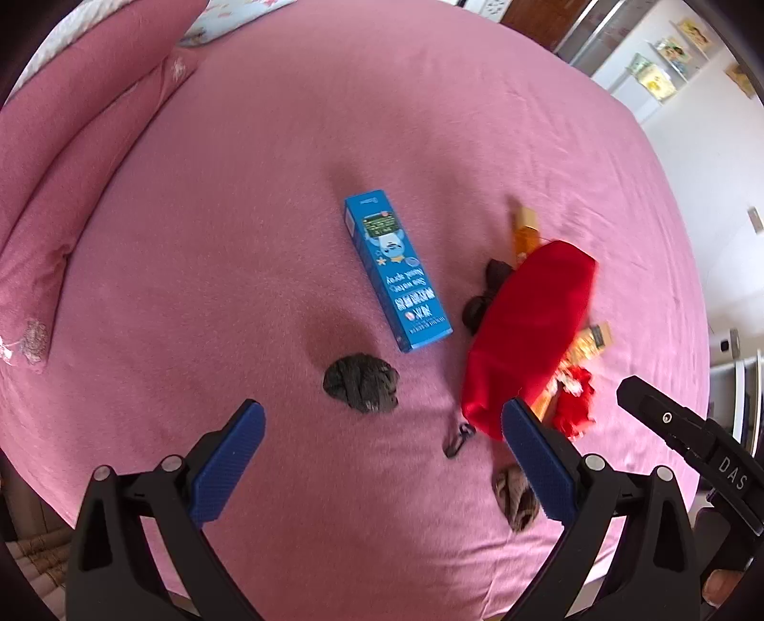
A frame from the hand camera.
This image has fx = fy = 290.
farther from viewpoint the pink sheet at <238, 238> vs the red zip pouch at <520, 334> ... pink sheet
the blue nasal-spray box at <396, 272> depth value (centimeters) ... 28.0
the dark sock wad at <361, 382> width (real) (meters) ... 0.070
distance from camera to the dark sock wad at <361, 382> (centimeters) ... 24.6
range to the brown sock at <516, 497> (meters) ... 0.261
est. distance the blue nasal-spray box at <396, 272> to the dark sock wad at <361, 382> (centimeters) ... 10.9
